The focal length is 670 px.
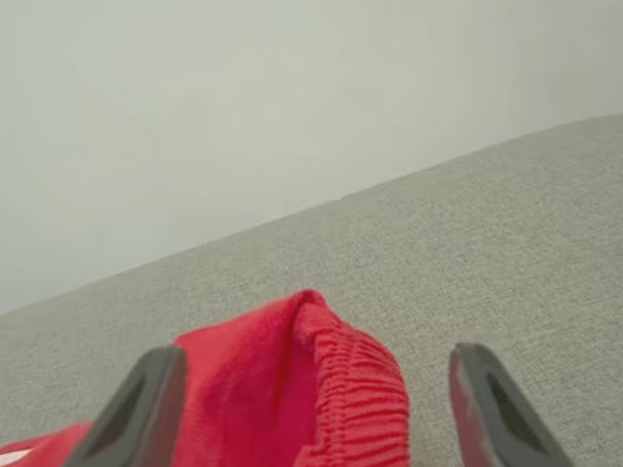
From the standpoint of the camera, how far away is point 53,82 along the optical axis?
0.558 metres

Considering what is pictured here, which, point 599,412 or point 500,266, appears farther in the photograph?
point 500,266

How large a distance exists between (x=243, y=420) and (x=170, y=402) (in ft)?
0.184

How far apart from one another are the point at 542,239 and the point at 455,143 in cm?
29.7

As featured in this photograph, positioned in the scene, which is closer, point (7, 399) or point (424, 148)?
point (7, 399)

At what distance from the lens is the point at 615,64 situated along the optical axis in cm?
60.7

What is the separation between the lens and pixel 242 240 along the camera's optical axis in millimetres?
448

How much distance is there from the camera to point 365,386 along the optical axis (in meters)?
0.139

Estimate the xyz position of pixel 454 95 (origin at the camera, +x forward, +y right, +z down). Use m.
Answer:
(0.601, 0.127, -0.122)

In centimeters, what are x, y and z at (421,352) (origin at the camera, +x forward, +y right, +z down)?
(27.6, 4.6, 5.0)

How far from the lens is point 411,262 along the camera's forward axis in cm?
34.8

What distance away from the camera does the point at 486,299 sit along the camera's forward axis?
0.298 metres

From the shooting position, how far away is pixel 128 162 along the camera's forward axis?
1.931 ft

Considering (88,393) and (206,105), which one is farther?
(206,105)

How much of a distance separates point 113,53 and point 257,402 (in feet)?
1.541

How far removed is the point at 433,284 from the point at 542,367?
0.084 meters

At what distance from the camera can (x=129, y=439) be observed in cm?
8.4

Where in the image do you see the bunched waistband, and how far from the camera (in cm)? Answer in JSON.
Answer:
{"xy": [354, 448], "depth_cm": 13.1}
